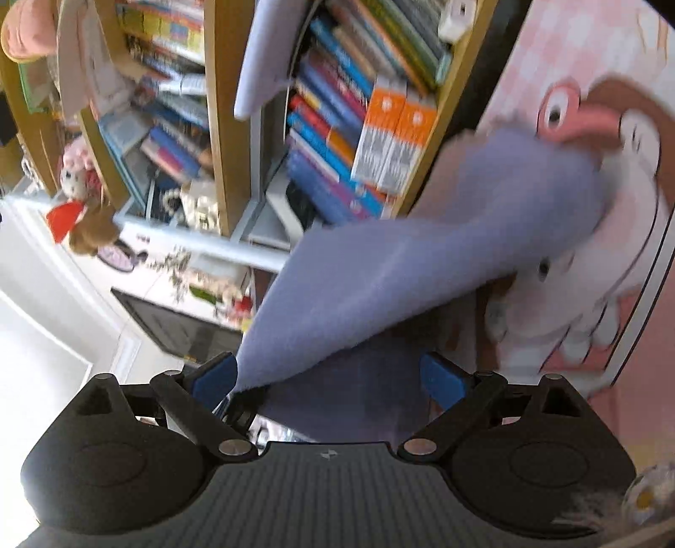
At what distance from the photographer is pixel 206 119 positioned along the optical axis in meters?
0.449

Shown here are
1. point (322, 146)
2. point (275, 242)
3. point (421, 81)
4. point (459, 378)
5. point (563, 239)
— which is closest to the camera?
point (459, 378)

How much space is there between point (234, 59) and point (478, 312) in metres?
0.418

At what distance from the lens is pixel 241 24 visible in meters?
0.302

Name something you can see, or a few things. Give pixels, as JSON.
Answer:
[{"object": "lilac fleece garment", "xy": [426, 252]}, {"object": "pink cartoon-print cloth", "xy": [624, 177]}]

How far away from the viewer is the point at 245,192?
0.596 metres

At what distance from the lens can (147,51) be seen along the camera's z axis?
34.2 centimetres

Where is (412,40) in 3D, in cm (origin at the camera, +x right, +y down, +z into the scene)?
(10.2, -28.7, 28.6)

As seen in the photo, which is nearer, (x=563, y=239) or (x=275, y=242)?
(x=563, y=239)

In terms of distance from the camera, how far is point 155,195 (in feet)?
1.802

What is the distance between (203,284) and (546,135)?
29.02 inches

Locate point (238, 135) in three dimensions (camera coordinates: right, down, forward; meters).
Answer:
(-0.145, -0.237, 0.460)

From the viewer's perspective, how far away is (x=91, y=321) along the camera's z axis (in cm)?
219.9

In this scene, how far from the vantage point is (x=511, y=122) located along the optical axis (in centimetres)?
20.5

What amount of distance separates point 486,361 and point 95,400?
0.210 metres

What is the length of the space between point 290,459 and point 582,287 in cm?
14.4

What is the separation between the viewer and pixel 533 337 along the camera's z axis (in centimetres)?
14.4

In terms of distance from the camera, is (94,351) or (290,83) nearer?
(290,83)
